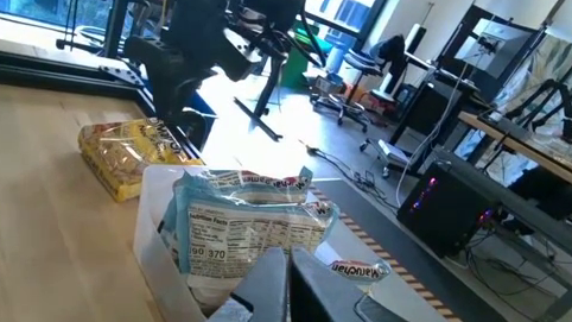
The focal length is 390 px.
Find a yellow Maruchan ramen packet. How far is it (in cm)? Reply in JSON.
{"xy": [125, 146], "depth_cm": 44.0}
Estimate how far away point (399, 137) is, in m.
3.975
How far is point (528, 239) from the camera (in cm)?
295.3
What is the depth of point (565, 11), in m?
3.632
